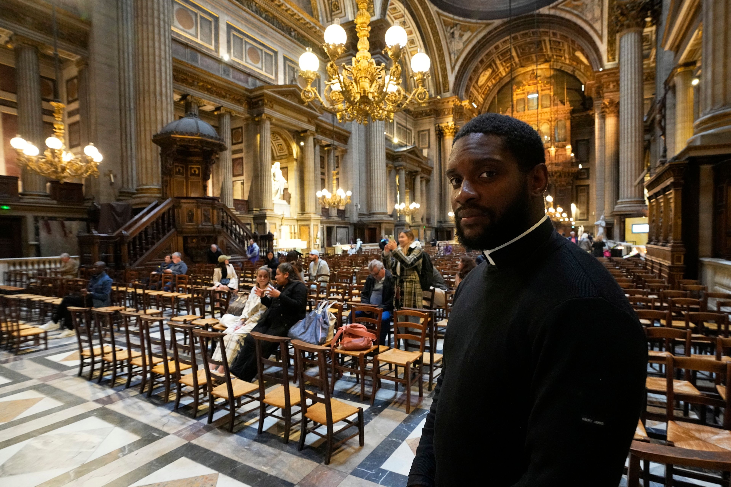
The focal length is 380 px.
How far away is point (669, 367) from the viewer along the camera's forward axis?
2484 mm

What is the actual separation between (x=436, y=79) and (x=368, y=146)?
13498 millimetres

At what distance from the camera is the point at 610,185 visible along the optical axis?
2153cm

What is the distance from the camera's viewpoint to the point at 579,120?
37.5 meters

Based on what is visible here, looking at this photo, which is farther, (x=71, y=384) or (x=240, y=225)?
(x=240, y=225)

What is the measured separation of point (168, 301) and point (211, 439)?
18.9ft

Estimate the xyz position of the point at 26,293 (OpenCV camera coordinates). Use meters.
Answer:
(-7.85, 1.16, 8.76)

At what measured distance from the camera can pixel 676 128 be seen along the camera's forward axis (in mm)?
13938

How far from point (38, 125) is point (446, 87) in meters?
28.5

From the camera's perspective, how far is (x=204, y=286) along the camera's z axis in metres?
8.68

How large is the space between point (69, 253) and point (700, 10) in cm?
2017

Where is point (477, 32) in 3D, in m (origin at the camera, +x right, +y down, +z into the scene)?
(9.21, -17.33, 31.08)

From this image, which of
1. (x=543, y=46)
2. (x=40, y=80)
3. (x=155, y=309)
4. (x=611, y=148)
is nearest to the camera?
(x=155, y=309)

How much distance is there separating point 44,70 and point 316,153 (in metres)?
11.9

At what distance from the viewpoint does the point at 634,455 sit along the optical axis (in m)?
1.65

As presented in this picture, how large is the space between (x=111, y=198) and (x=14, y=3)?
6.18 m

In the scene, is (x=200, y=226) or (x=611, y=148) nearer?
(x=200, y=226)

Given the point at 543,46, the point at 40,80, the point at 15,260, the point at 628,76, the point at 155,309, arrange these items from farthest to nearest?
the point at 543,46 > the point at 628,76 > the point at 40,80 > the point at 15,260 > the point at 155,309

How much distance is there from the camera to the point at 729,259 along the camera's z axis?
23.1ft

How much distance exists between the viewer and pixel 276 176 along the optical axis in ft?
67.5

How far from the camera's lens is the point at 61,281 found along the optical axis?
7.73 metres

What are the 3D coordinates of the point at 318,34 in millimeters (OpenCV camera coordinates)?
(-2633, -11709, 21172)

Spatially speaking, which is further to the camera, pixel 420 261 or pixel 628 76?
pixel 628 76
